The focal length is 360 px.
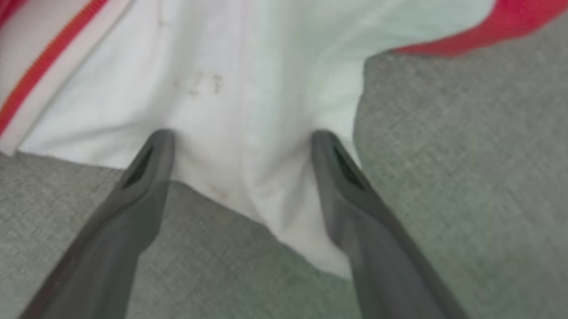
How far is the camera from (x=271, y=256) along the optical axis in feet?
0.330

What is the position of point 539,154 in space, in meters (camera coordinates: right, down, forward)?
(0.073, -0.002, 0.112)

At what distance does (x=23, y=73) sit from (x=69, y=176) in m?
0.028

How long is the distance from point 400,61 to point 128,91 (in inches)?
2.81

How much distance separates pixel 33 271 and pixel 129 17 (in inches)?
2.86

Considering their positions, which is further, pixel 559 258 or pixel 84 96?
pixel 559 258

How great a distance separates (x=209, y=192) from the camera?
0.309 feet

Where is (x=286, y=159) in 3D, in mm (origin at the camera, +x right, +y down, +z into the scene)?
(0, 0, 92)

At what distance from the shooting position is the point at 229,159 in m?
0.090

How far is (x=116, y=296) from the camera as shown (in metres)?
0.067

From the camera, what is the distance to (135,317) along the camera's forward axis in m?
0.098

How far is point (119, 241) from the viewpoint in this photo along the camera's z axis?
7.1cm

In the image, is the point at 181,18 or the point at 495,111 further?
the point at 495,111

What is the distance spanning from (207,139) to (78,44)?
0.039m

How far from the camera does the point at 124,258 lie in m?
0.071

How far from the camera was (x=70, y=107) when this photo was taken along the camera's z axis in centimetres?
8.0

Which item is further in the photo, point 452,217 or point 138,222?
point 452,217

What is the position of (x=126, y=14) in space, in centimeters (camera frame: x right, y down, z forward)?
(-3.8, -3.5, 7.9)

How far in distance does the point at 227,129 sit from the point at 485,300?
9.1 centimetres

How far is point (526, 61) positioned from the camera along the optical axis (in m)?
0.106

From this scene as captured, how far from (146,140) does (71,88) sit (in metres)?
0.022
